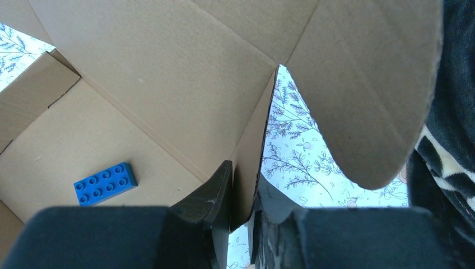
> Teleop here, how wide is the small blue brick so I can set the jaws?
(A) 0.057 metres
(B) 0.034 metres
B
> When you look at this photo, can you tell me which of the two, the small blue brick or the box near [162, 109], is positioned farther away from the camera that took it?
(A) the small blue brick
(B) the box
A
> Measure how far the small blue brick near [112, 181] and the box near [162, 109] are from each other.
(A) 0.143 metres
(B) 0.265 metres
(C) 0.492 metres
A
